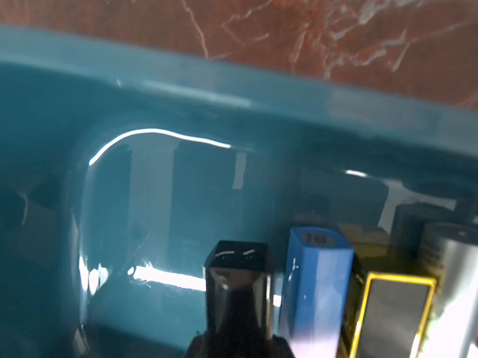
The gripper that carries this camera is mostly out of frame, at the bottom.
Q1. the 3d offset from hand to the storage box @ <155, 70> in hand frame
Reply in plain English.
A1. Head 1.4 cm left, 8.6 cm up and 1.6 cm back.

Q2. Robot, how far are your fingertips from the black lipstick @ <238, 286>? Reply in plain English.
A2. 3.9 cm from the fingertips.

